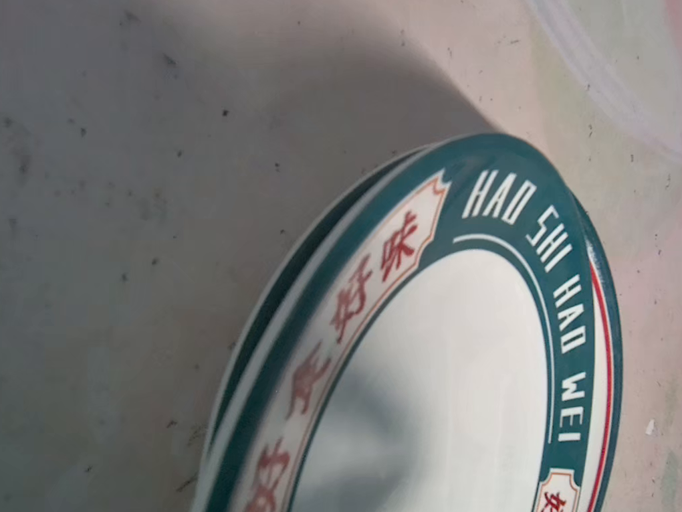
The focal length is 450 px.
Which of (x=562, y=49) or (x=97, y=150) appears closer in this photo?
(x=97, y=150)

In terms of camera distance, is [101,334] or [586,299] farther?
[586,299]

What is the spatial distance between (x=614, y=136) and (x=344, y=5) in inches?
6.05

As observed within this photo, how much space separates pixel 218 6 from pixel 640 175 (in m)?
0.217

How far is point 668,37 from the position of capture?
0.792 feet

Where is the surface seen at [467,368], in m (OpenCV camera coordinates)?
(0.041, 0.034, 0.139)

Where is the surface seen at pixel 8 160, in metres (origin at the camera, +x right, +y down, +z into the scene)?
(-0.059, -0.015, 0.089)

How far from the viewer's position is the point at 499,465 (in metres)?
0.152

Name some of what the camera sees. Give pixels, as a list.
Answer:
- top plate (412,427)

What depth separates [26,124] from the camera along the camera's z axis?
9.1cm

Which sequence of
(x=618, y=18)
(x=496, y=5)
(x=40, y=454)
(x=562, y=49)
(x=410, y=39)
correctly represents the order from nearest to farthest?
1. (x=40, y=454)
2. (x=410, y=39)
3. (x=496, y=5)
4. (x=562, y=49)
5. (x=618, y=18)

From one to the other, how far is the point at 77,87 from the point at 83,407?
5.8cm

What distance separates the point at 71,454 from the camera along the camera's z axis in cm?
9.1

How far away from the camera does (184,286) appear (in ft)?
0.343

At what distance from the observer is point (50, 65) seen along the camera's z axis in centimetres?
9.3

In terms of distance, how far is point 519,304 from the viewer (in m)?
0.145

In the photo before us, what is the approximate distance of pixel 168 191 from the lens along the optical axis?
0.103 m
